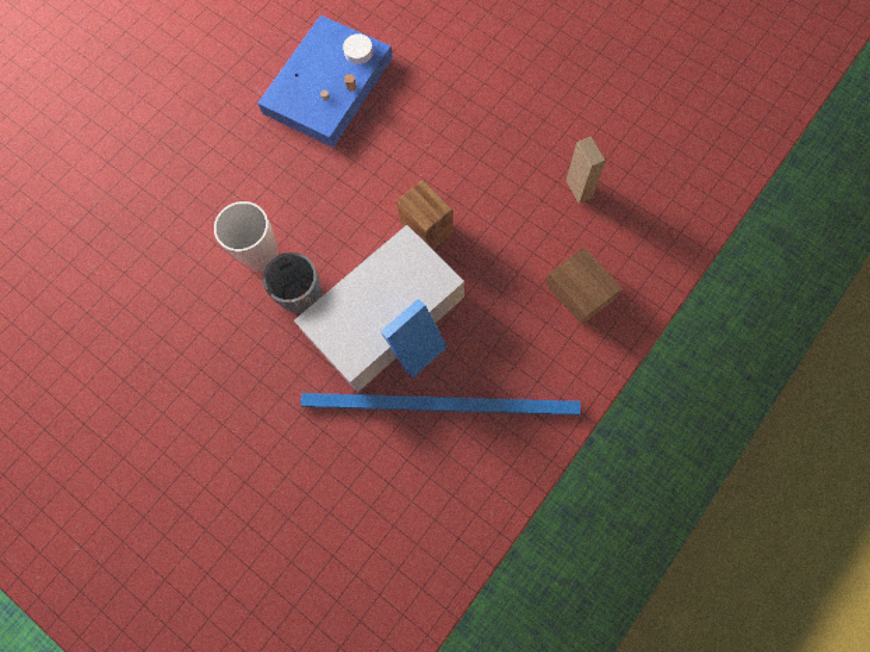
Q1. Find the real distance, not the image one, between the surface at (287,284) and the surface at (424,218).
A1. about 14.7 cm

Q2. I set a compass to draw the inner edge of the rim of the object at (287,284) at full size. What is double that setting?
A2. about 4.3 cm

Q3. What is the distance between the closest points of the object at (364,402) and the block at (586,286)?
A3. about 7.4 cm

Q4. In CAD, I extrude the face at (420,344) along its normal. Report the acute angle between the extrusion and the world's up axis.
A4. about 70°

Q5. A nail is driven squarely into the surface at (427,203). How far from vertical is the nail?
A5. about 0°

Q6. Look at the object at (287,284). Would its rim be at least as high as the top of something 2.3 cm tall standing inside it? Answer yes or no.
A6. yes

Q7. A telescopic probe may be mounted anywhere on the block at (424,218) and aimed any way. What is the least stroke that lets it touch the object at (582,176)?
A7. about 12.6 cm

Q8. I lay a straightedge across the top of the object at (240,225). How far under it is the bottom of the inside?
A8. about 6.4 cm

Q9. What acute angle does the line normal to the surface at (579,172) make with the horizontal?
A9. about 0°

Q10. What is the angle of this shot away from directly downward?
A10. about 18°

